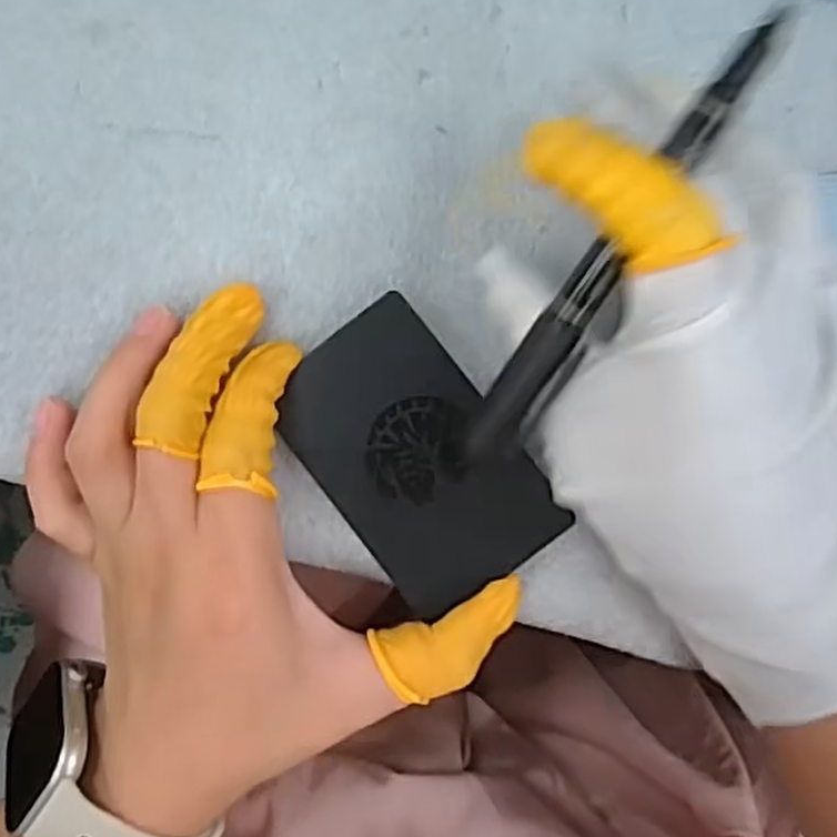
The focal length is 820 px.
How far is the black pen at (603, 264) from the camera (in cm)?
20.8
